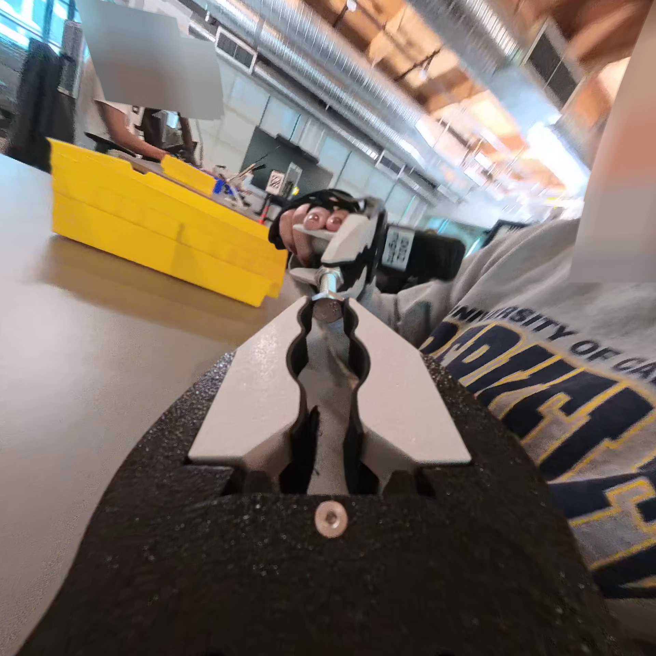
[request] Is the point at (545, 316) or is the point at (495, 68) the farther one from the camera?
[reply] The point at (495, 68).
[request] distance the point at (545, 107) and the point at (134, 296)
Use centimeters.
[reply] 367.9 cm.
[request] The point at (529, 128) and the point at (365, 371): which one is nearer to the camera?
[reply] The point at (365, 371).
